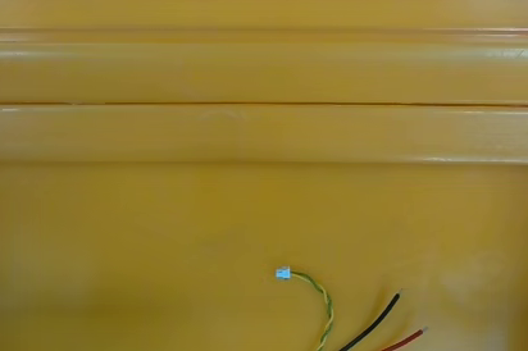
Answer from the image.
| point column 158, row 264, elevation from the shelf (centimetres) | 0.0 |
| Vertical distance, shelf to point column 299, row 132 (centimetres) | 6.4 |
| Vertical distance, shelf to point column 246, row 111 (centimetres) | 6.4 |
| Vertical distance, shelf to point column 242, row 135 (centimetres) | 6.4 |
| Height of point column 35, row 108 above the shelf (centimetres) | 6.2 |
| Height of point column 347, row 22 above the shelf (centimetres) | 0.0 |
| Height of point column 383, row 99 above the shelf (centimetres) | 6.3 |
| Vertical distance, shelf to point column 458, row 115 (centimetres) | 6.3 |
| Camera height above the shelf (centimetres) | 19.4 |
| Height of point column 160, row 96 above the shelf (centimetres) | 6.3 |
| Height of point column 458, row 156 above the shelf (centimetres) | 6.4 |
